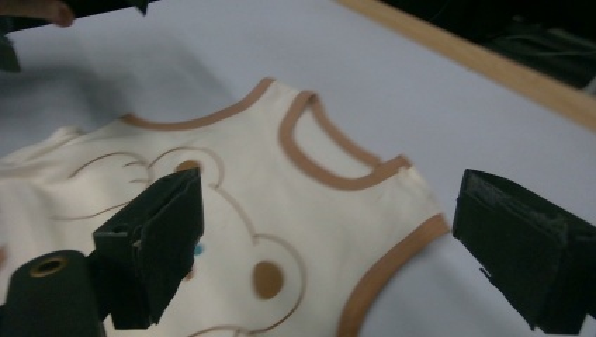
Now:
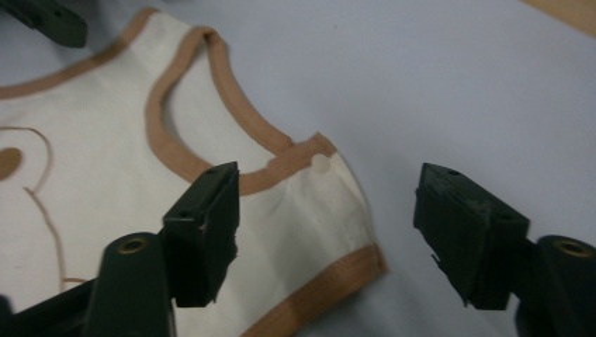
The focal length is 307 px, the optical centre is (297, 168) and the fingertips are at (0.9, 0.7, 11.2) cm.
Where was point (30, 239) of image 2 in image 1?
[223, 213]
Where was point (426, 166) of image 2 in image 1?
[470, 172]
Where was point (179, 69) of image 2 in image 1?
[294, 116]
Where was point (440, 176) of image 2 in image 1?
[490, 184]
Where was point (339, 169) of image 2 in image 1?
[416, 174]
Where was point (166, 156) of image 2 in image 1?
[302, 167]
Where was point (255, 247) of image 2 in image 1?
[369, 219]
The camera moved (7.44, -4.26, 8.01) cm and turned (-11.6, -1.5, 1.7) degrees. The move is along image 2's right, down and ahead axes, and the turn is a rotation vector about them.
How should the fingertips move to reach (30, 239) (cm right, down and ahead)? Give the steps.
Match in image 1: (223, 213)
Lens distortion: small
With the camera's turn undone = (223, 213) rotated by (11.6, 1.5, -1.7) degrees = (233, 152)
Disparity in x = 233 - 30 = 203 px
Pixels from centre = 233 - 297 = -64 px
Depth = (focal length × move right - pixels from centre × move ahead) / disparity = (307 × 7.44 - (-64) × 8.01) / 203 = (2284.08 - (-512.64)) / 203 = 2796.72 / 203 = 13.8 cm
Right of the camera ≈ -12.2 cm
Down from the camera ≈ 3.2 cm
From the fingertips = (right, down, depth) - fingertips = (-12.2, 3.2, 13.8) - (0.9, 0.7, 11.2) = (-13.1, 2.5, 2.6) cm
Between the fingers? no
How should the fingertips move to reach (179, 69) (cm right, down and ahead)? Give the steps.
Match in image 1: (294, 116)
Lens distortion: small
With the camera's turn undone = (294, 116) rotated by (11.6, 1.5, -1.7) degrees = (300, 49)
Disparity in x = 300 - 179 = 121 px
Pixels from centre = 300 - 297 = 3 px
Depth = (focal length × move right - pixels from centre × move ahead) / disparity = (307 × 7.44 - 3 × 8.01) / 121 = (2284.08 - 24.03) / 121 = 2260.05 / 121 = 18.7 cm
Right of the camera = (x - centre x) × depth / focal length = (179 - 297) × 18.7 / 307 = -7.2 cm
Down from the camera = (y - centre y) × depth / focal length = (69 - 168) × 18.7 / 307 = -6.0 cm
From the fingertips = (right, down, depth) - fingertips = (-7.2, -6.0, 18.7) - (0.9, 0.7, 11.2) = (-8.1, -6.7, 7.5) cm
Between the fingers? no
